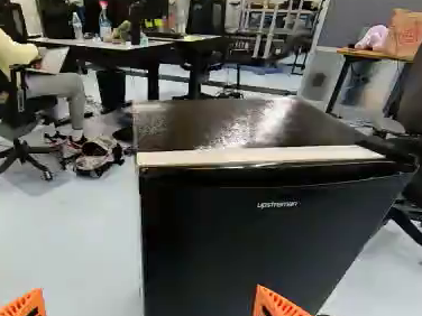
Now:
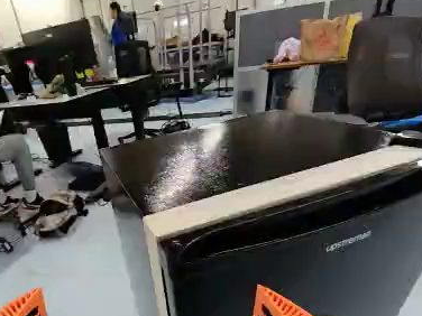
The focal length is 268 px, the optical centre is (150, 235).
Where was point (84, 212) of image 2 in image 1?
[120, 161]
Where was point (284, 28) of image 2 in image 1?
[377, 13]
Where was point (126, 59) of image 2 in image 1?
[198, 15]
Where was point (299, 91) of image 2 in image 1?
[374, 85]
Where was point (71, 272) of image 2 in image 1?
[96, 210]
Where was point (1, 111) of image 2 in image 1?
[66, 48]
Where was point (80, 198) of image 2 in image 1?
[119, 148]
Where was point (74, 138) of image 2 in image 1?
[129, 88]
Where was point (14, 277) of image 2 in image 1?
[48, 202]
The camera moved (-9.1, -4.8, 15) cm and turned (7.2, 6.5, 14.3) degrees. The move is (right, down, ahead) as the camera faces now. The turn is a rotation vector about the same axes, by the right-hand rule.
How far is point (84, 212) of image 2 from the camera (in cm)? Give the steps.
In image 1: (120, 161)
Lens distortion: small
Without the rotation = (120, 161) rotated by (-7.2, -6.5, -14.3) degrees = (77, 208)
Parallax in x = 77 − 84 = -7 px, too small to triangulate
Estimated depth ≈ 203.9 cm
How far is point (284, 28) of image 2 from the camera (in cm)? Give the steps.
In image 1: (377, 13)
Lens distortion: too large to triangulate
Estimated depth ≈ 273.3 cm
